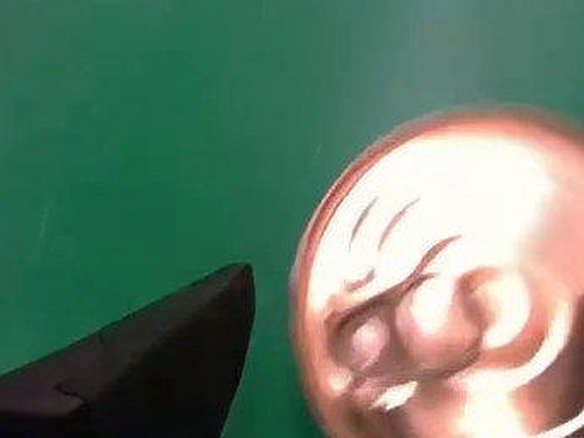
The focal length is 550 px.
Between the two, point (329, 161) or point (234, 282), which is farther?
point (329, 161)

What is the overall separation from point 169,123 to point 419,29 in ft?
0.290

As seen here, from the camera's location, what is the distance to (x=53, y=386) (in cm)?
6.6

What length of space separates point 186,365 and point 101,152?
0.372 ft

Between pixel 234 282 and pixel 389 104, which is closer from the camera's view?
pixel 234 282

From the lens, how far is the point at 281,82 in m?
0.181

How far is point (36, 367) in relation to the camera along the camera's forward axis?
0.072 m

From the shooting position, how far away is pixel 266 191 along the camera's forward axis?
0.169 m

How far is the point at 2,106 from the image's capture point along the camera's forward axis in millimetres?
189

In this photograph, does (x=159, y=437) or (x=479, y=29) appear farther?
(x=479, y=29)

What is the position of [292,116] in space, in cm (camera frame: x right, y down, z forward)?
(0.1, -3.2, 17.7)

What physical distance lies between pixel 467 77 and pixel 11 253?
14.7 cm

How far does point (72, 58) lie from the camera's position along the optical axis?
193 millimetres

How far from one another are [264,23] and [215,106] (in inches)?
1.40

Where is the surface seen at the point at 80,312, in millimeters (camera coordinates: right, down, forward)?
(-56, 25, 163)

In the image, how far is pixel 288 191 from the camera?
16.8 centimetres

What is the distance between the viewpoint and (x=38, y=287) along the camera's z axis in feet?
0.549
